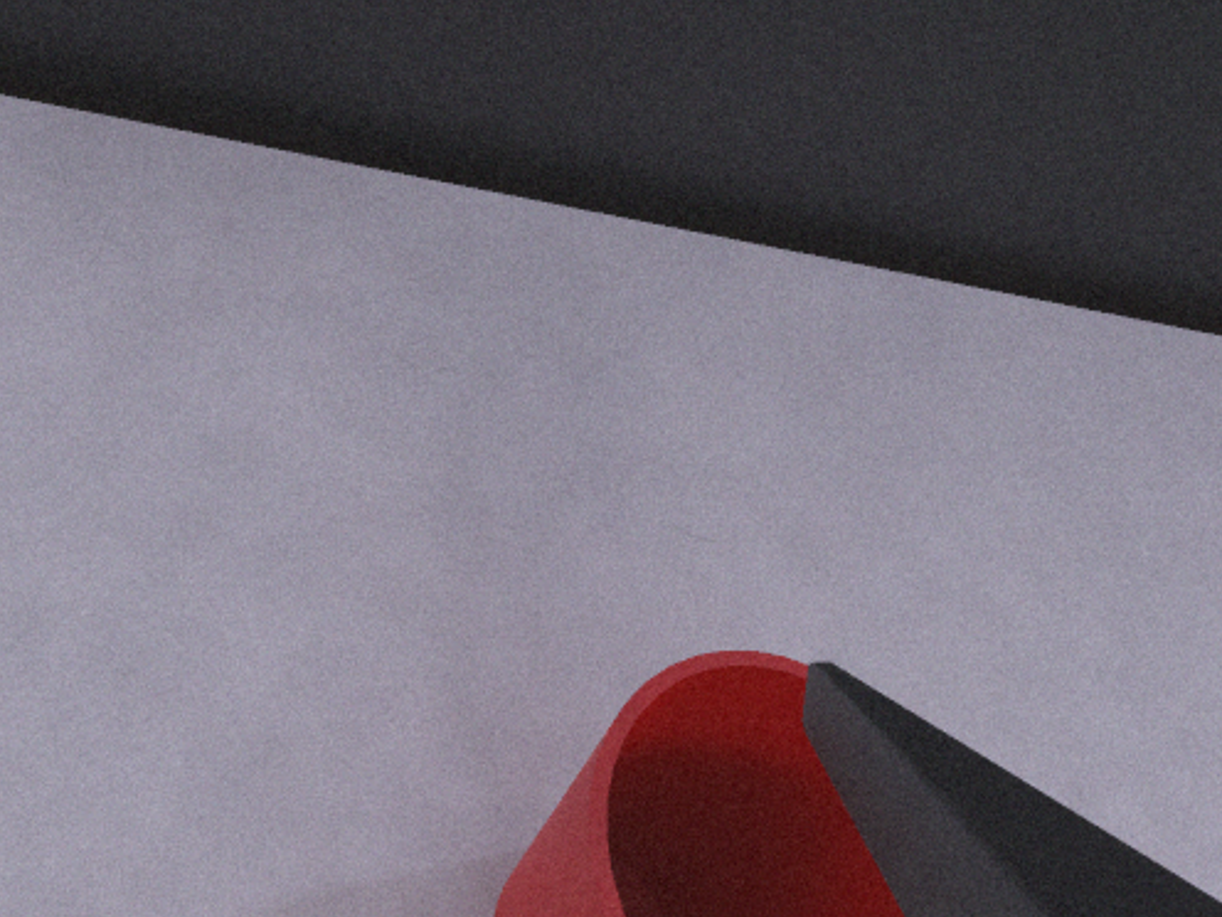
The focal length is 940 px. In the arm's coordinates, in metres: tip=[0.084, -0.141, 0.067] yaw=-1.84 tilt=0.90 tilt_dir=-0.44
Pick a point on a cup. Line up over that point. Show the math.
Cup: pixel (710, 876)
Going straight down, the gripper lands at: (300, 894)
Offset right in the image: about 0.094 m
Offset up in the image: about 0.002 m
Image right, in the arm's axes = (cos(yaw), sin(yaw)) = (cos(-1.84), sin(-1.84)) = (-0.266, -0.964)
Image up, in the arm's axes = (-sin(yaw), cos(yaw)) = (0.964, -0.266)
Move = offset right * image right + offset up * image up = 0.094 * (-0.266, -0.964) + 0.002 * (0.964, -0.266) = (-0.023, -0.091) m
Target = tip + move = (0.084, -0.141) + (-0.023, -0.091) = (0.061, -0.232) m
Distance to move = sqrt((-0.023)^2 + (-0.091)^2) = 0.094 m
Lined up already (within 0.02 m)? 0.094 >= 0.02, so no
